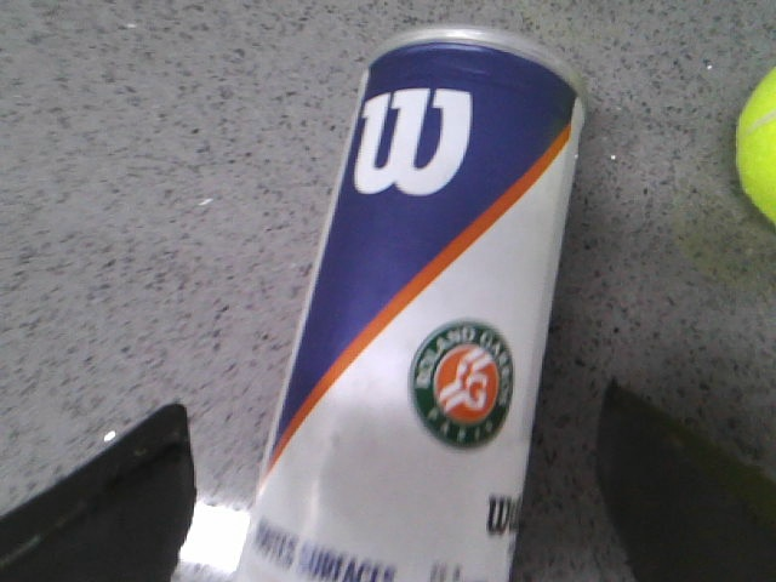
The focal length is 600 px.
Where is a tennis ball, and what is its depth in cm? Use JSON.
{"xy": [755, 133], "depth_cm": 18.7}
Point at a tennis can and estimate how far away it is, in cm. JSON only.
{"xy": [394, 463], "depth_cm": 14.1}
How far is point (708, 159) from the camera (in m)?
0.223
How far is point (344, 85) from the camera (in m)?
0.250
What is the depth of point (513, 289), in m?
0.155
